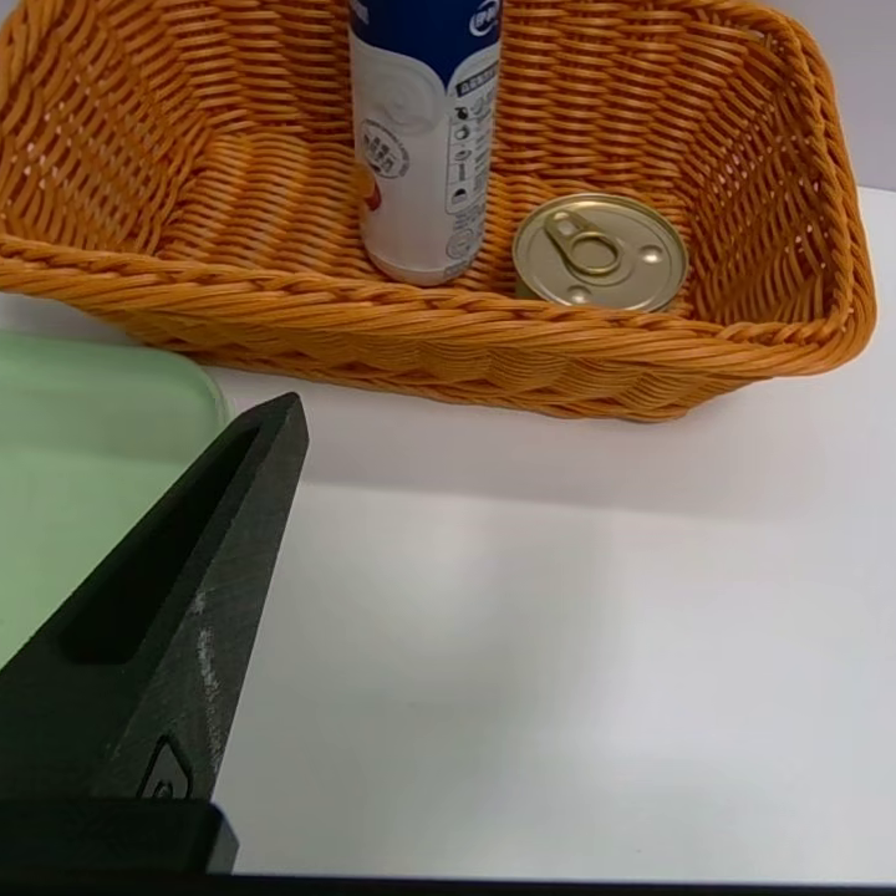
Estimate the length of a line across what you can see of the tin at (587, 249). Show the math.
Physical size ≈ 6.8 cm
Edge pixels: (512, 242), (688, 259)
Apparent size = √((688 − 512)² + (259 − 242)²) = 177 px
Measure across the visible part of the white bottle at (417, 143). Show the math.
Physical size ≈ 4.8 cm
Edge pixels: (355, 143), (492, 143)
Apparent size = 492 − 355 = 137 px
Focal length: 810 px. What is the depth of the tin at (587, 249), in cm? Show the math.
Distance from the camera = focal length × physical size / apparent size = 810 × 6.8 / 177 = 31.1 cm
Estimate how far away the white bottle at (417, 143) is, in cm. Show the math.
Distance from the camera = focal length × physical size / apparent size = 810 × 4.8 / 137 = 28.4 cm
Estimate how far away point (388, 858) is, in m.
0.240
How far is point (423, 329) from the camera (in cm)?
23.7
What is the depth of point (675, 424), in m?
0.345
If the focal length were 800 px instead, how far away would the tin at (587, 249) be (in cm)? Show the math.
Distance from the camera = focal length × physical size / apparent size = 800 × 6.8 / 177 = 30.7 cm
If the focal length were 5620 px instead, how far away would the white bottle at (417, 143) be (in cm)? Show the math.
Distance from the camera = focal length × physical size / apparent size = 5620 × 4.8 / 137 = 196.9 cm
